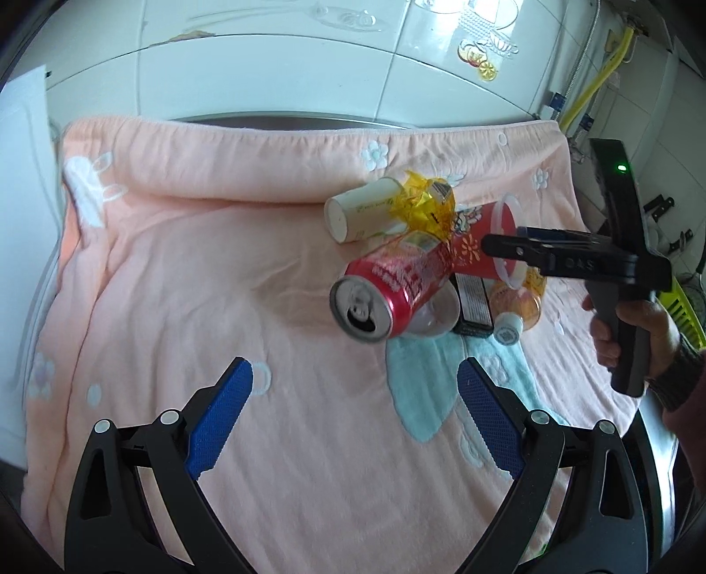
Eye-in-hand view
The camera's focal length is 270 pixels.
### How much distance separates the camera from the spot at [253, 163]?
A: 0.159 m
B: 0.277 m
B

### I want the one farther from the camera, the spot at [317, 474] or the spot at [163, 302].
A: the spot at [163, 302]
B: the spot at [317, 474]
A

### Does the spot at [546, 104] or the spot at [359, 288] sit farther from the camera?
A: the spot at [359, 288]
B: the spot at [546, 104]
B

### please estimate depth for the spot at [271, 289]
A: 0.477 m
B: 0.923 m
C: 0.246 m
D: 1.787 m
C

